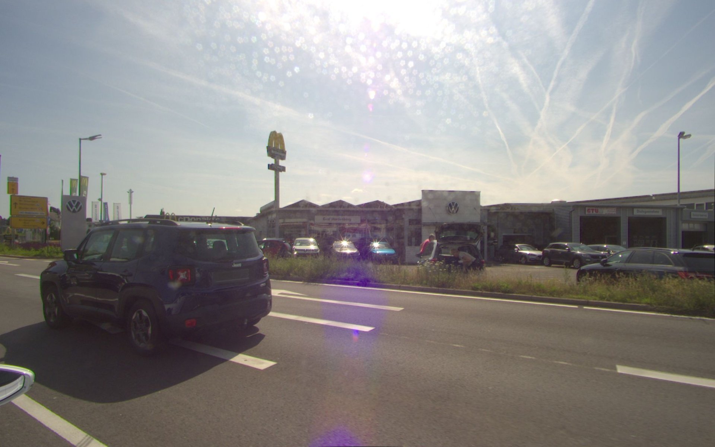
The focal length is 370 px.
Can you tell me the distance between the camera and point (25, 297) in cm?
844

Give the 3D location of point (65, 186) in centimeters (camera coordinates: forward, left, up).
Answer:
(5054, 4041, 590)

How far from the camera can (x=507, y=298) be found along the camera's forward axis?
7.86 meters

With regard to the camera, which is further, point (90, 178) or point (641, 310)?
point (90, 178)

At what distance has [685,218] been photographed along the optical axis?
98.5ft

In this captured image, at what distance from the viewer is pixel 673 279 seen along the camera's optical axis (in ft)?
22.6

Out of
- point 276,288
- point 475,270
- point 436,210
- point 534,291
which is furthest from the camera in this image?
point 436,210

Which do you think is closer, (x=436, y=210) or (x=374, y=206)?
(x=436, y=210)

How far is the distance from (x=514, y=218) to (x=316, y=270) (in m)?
25.0

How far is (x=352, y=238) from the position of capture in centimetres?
3753

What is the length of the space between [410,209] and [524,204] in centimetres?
1413

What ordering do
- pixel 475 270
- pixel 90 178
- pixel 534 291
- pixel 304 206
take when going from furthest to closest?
pixel 90 178 → pixel 304 206 → pixel 475 270 → pixel 534 291

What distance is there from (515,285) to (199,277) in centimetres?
665

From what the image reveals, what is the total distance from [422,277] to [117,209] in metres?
78.5

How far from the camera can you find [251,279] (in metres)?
4.77

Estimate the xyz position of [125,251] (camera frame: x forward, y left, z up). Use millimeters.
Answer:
(4888, 3106, -273)

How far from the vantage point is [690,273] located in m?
8.07

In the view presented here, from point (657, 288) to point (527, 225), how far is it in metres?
25.9

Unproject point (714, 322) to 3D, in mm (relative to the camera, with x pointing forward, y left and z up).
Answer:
(5825, -5681, -1405)

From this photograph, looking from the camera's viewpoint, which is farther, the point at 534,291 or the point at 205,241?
the point at 534,291

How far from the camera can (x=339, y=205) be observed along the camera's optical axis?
30717 millimetres

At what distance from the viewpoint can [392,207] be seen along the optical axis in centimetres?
2983

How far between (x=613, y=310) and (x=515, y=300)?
5.59ft
